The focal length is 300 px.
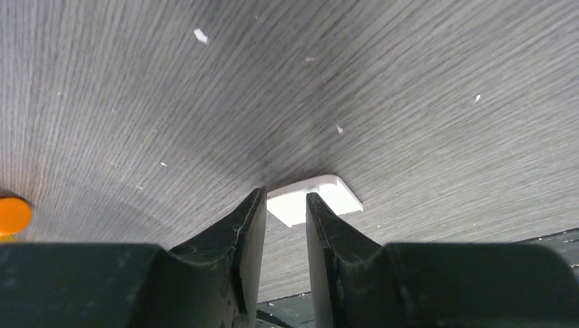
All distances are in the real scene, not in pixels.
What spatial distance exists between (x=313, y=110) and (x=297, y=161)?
0.03 metres

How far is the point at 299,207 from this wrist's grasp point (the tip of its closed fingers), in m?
0.01

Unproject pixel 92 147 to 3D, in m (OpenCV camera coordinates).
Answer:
(-0.104, -0.009, 0.154)

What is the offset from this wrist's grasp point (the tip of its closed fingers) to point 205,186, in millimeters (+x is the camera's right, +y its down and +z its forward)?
(-45, -5, 17)

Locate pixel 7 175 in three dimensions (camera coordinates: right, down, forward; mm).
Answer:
(-183, 7, 189)

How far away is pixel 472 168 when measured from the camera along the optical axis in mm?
127

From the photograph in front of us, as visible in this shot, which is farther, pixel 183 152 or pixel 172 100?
pixel 183 152

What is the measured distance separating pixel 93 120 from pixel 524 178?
0.646 feet

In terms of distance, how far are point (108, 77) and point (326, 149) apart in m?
0.10

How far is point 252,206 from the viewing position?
11.8cm

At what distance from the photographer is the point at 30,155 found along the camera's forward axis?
168mm

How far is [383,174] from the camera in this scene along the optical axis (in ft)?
0.45

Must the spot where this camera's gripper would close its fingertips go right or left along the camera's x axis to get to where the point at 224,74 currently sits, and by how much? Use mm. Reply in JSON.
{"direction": "left", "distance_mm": 22}

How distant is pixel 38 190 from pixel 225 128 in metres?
0.16

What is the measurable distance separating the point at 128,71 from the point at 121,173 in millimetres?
76

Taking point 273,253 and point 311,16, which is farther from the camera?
point 273,253

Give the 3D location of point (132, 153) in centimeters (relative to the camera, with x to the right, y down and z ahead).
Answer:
(-8.2, -0.6, 15.3)

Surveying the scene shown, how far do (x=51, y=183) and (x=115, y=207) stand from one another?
0.04 m

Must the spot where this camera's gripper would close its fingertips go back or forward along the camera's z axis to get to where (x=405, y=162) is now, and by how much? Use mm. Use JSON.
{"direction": "back", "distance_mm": 20}

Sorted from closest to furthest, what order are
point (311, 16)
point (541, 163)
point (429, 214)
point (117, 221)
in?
point (311, 16) < point (541, 163) < point (429, 214) < point (117, 221)

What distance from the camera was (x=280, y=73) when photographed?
4.15 inches

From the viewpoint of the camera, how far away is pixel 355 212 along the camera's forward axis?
16.4cm

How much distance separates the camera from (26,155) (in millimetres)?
168

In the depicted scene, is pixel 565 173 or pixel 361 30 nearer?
pixel 361 30

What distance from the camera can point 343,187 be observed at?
144mm

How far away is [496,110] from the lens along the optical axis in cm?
10.4

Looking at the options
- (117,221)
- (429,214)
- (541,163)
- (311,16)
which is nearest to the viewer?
(311,16)
